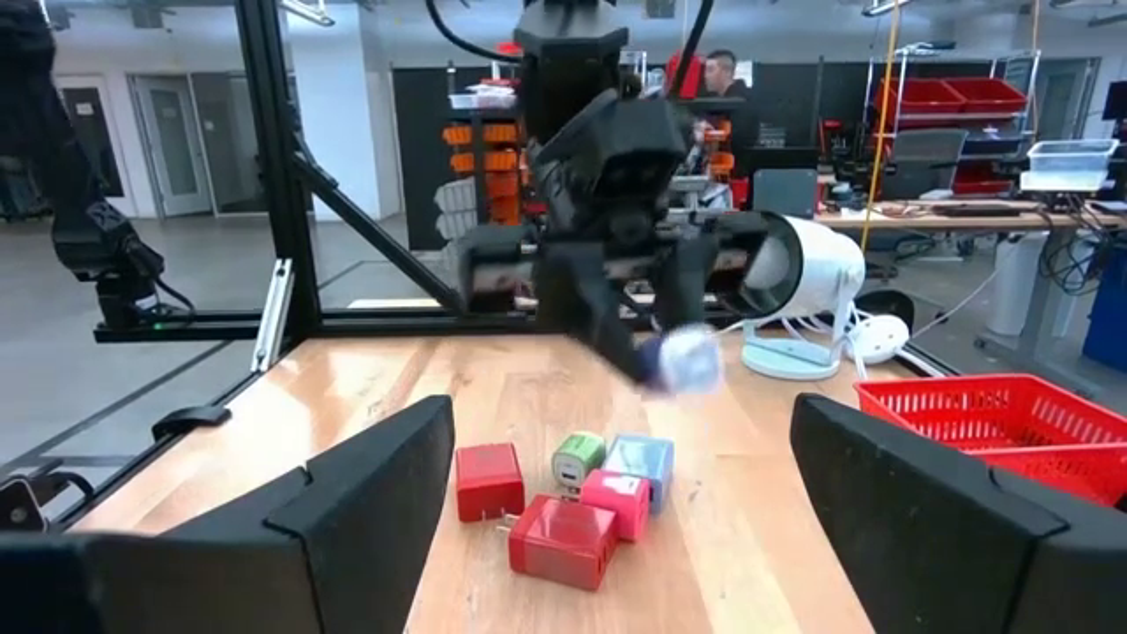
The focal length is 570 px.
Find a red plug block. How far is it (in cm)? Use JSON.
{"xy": [486, 472], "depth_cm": 39.1}
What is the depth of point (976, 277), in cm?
378.7
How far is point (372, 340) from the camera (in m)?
0.727
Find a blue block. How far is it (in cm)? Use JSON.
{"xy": [640, 457], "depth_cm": 40.6}
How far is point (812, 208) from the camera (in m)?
2.140
